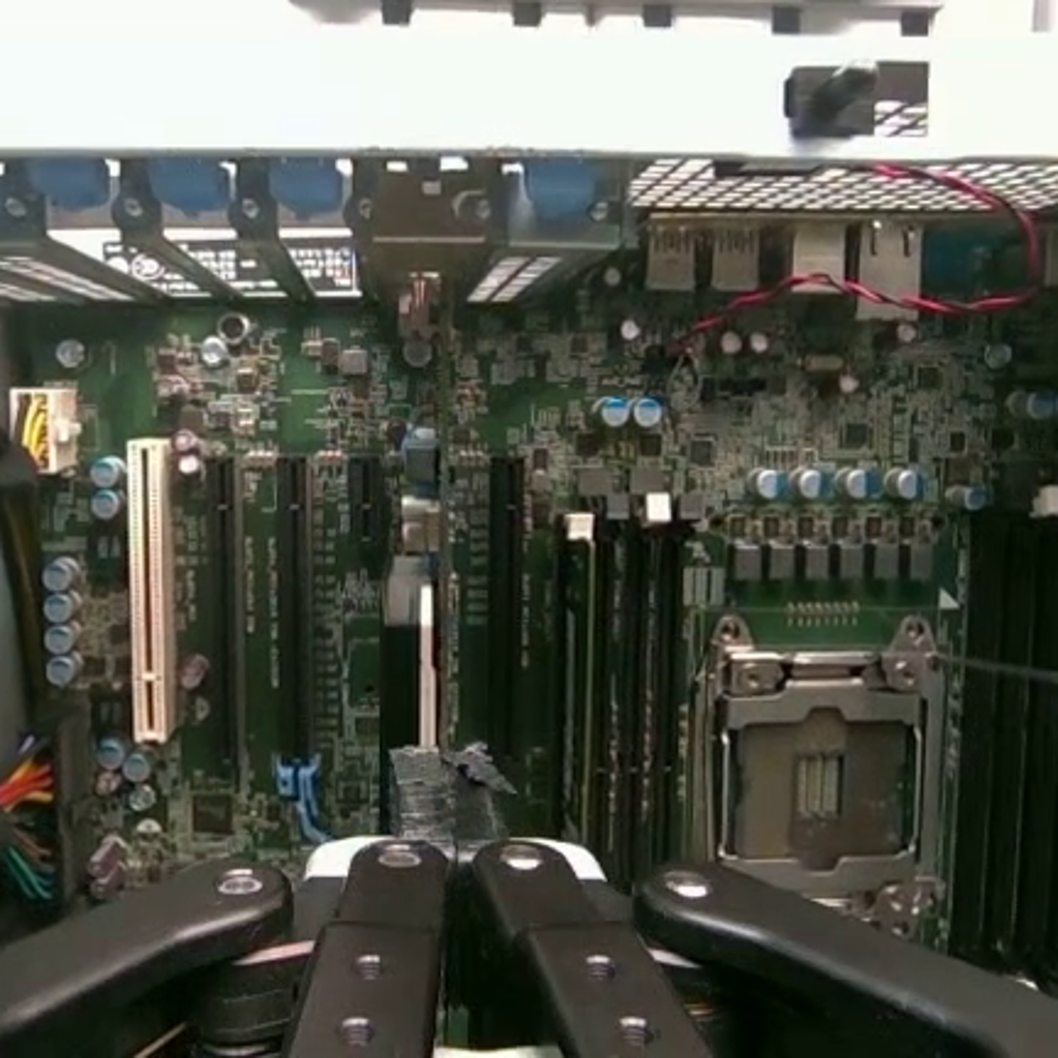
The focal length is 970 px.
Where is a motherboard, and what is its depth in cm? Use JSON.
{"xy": [620, 532], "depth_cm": 26.9}
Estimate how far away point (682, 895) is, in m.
0.100
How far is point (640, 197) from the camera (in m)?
0.228
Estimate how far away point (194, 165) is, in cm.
15.4
